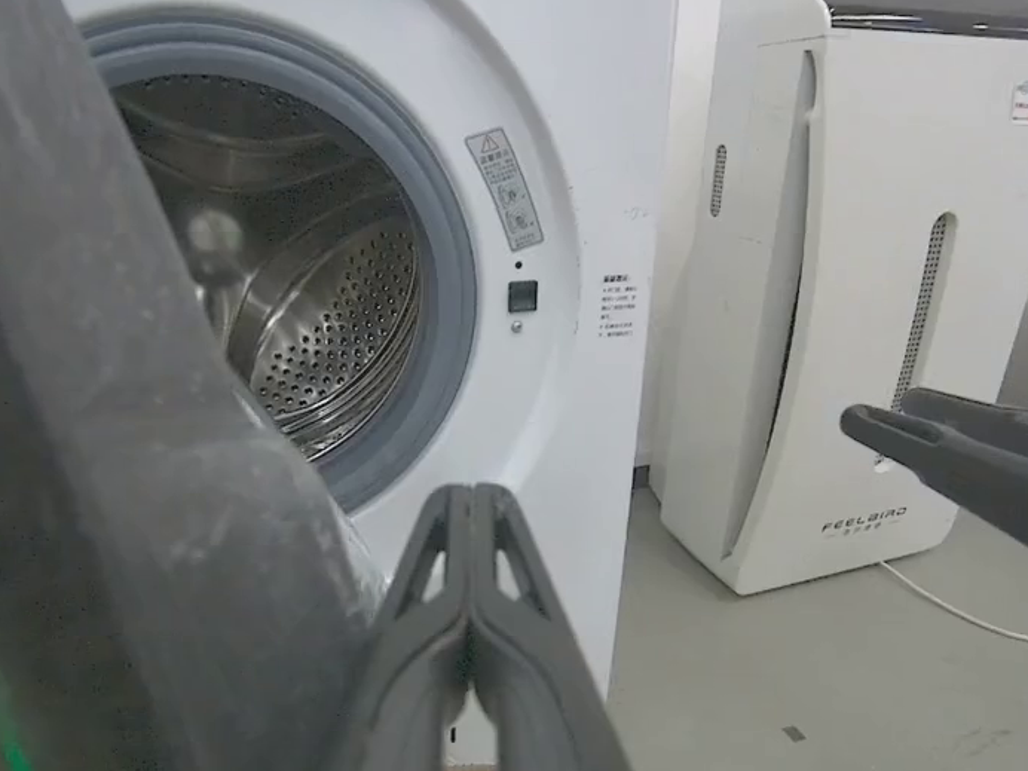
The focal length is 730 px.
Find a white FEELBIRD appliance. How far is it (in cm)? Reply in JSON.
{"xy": [847, 275], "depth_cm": 77.6}
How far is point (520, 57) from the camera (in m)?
0.43
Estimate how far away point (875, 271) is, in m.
0.79
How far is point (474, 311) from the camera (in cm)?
51.0
